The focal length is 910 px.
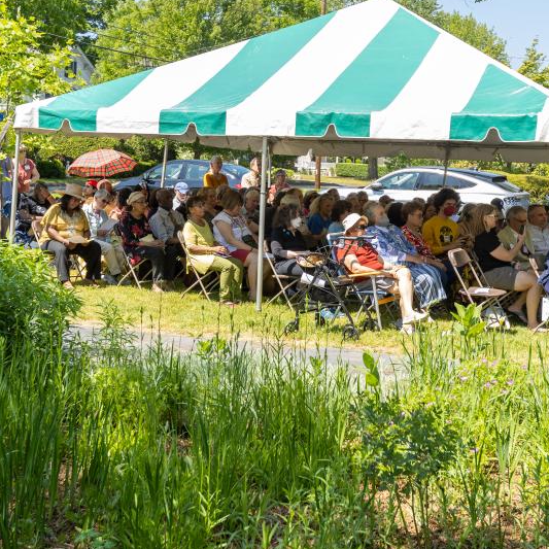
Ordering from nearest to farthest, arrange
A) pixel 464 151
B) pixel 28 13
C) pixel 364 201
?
pixel 364 201
pixel 464 151
pixel 28 13

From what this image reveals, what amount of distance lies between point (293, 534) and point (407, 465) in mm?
556

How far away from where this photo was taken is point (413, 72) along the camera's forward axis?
30.6 feet

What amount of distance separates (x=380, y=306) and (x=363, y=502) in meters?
6.88

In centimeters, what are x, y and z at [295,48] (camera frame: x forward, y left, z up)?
(1030, -23, 258)

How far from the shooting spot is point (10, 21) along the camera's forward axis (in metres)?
13.2

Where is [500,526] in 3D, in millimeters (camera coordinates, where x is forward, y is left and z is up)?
(3576, -881, -984)

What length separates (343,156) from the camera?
55.2 ft

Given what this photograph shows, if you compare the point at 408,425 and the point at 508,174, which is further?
the point at 508,174

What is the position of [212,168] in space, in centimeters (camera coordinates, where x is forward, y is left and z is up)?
(1533, 104, 179)

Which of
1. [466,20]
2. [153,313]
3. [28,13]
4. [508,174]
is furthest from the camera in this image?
[466,20]

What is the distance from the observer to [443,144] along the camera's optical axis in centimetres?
1466

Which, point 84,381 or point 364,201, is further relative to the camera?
point 364,201

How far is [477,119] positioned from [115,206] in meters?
5.37

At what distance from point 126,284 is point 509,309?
186 inches

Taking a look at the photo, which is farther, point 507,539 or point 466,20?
point 466,20

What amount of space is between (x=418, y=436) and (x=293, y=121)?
5974 mm

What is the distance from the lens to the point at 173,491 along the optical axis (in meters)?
3.32

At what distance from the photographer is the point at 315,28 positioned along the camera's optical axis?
34.6 ft

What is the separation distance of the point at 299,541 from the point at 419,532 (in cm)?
85

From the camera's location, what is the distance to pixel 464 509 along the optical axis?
389 centimetres

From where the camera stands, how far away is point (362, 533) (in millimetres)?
3457

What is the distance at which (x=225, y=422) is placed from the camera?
3.90 m
